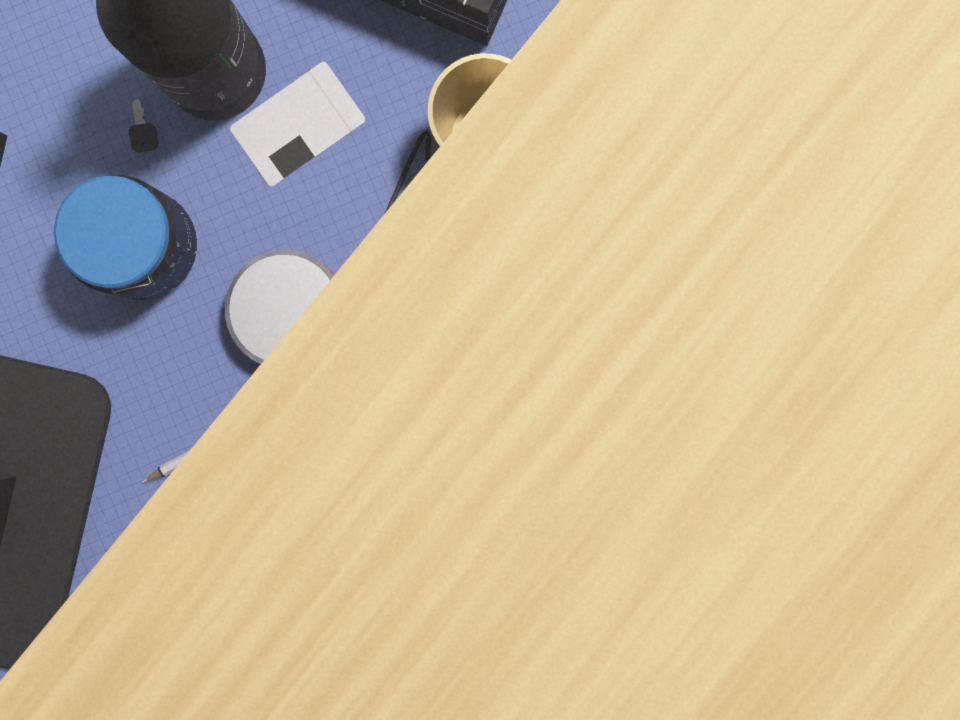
Query: Depth estimate for the card near [297, 123], please.
Result: 1.068 m.
Query: camera to the jar near [125, 237] distance pls
Result: 0.968 m.
Query: Which is further into the scene, the can near [271, 298] or the spot at pixel [918, 204]?
Result: The can near [271, 298].
